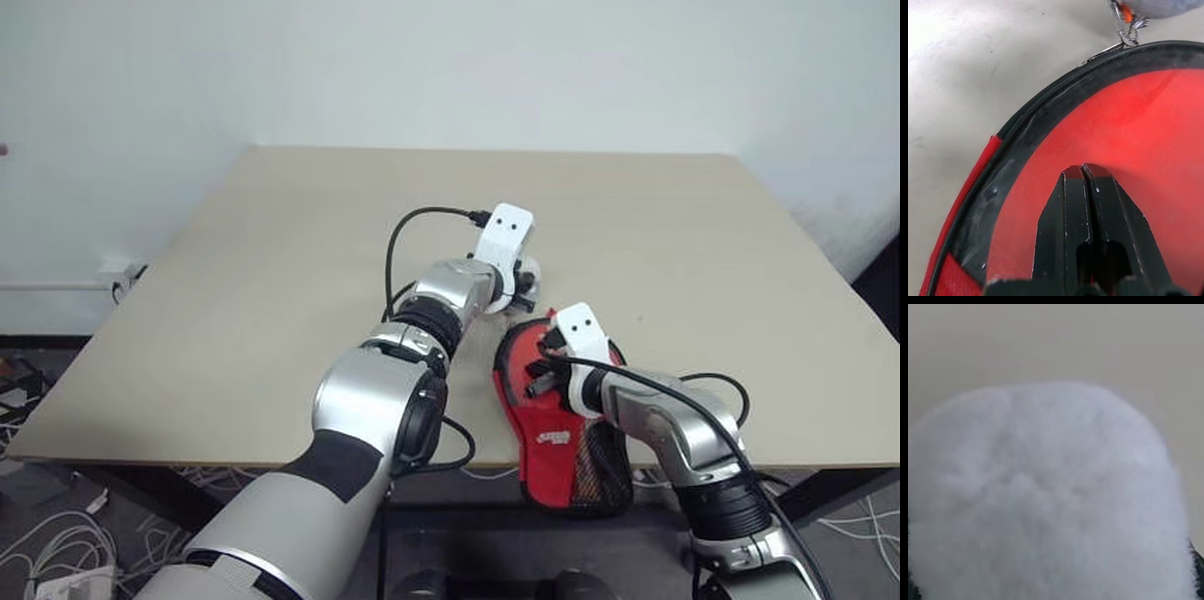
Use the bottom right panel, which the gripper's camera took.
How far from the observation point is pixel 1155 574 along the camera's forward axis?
0.219ft

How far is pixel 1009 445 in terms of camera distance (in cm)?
7.2

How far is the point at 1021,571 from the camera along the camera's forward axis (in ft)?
0.212

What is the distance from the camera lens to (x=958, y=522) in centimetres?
6.8

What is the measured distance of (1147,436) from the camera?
7.6 cm

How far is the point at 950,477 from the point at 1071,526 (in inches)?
0.64

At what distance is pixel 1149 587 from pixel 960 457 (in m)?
0.027

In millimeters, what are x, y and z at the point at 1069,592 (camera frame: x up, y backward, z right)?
(-15, -64, 1)

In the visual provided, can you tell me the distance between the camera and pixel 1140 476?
0.071m

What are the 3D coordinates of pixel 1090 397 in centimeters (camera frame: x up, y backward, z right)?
(0.7, -7.7, 0.4)

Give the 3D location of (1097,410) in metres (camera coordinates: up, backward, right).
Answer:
(0.005, -0.075, 0.005)

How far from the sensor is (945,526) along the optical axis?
2.70 inches

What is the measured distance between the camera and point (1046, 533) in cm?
6.6

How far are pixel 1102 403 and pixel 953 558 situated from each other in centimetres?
2.8

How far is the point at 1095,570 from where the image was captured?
0.212 feet
